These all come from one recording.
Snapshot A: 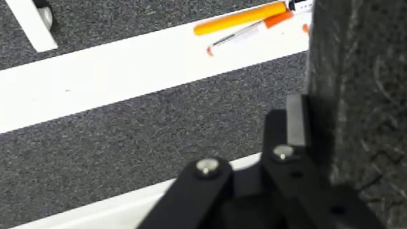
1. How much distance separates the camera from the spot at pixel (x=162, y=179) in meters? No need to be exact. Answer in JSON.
{"estimate_m": 2.2}
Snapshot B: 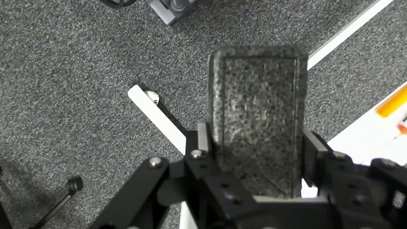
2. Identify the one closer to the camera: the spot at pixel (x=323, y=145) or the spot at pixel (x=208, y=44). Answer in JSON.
{"estimate": "spot at pixel (x=323, y=145)"}
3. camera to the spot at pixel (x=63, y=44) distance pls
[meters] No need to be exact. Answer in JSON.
{"estimate_m": 1.1}
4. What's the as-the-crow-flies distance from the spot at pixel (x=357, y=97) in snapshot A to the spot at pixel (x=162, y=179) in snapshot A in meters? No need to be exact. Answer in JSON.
{"estimate_m": 2.0}
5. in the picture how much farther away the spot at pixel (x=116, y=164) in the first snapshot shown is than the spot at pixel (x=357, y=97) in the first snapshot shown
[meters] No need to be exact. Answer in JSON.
{"estimate_m": 1.9}
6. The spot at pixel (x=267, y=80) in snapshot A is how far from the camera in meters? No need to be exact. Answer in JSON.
{"estimate_m": 1.8}
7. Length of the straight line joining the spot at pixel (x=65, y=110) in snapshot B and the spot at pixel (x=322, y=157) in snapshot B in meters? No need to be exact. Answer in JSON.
{"estimate_m": 1.3}
